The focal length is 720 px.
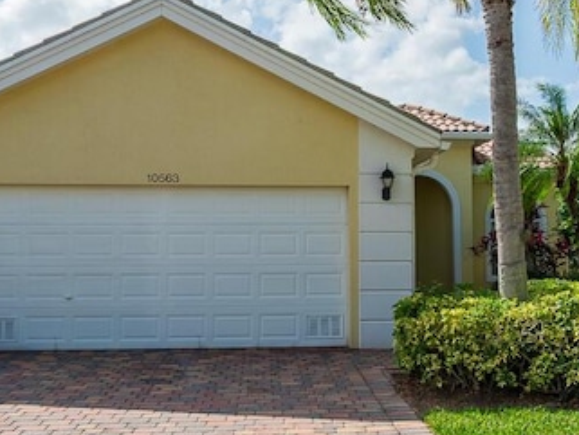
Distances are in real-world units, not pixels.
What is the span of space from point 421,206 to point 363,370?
26.9 feet

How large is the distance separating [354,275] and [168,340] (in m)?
3.09

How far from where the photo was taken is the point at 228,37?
11211 mm

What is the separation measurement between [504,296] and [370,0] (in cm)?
424

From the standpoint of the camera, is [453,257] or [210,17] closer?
[210,17]

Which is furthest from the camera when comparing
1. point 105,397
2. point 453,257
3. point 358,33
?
point 453,257

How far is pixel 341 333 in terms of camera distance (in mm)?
11425

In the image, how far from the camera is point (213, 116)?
1138cm

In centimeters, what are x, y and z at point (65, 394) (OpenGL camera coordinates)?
(-258, -205, -851)

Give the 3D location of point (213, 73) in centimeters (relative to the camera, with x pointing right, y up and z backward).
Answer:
(-119, 229, -1142)

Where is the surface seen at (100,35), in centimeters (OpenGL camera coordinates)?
(-290, 281, -1115)

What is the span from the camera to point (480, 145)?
1801cm

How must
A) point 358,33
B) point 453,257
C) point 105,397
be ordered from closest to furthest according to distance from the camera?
point 105,397, point 358,33, point 453,257

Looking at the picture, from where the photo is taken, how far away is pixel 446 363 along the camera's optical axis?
7916mm

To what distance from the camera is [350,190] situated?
11387 millimetres

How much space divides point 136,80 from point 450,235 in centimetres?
865

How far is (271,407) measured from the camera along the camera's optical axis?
25.5 ft

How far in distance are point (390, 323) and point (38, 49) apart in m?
6.83

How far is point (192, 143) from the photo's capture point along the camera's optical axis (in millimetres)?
11341

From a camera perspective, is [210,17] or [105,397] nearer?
[105,397]

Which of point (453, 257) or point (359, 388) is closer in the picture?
point (359, 388)

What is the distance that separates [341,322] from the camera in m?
11.4

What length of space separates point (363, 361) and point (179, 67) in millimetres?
5374
